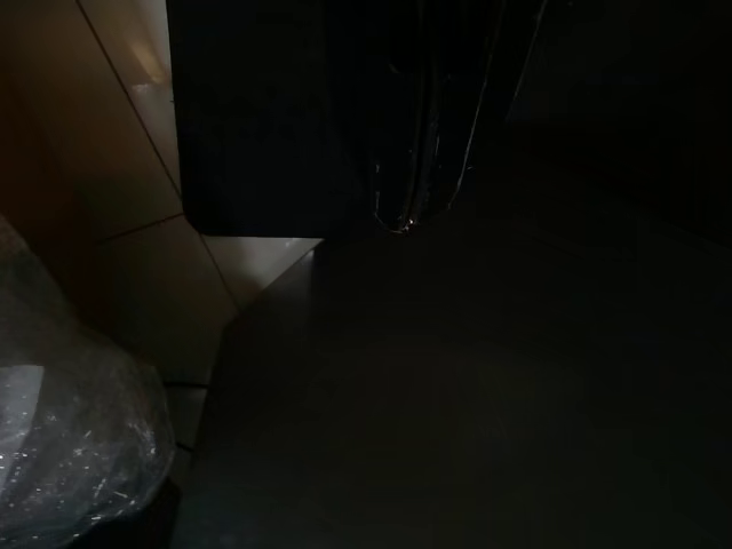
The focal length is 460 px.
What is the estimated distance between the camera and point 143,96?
0.612 meters

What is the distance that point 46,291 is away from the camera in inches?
16.44

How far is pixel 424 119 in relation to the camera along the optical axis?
7.3 centimetres

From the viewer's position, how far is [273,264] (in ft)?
2.560

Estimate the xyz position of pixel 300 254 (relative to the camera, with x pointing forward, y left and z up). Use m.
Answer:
(0.781, 0.111, 0.048)

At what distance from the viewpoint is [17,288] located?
38.8 cm

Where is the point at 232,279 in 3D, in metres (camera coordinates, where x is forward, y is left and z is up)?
(0.775, 0.225, 0.005)

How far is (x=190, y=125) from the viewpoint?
0.642 meters

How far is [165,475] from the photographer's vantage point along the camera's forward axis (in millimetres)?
489

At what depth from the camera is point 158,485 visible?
48.3cm

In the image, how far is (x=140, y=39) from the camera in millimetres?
581

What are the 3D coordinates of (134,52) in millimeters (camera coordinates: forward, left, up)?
(586, 300, 300)
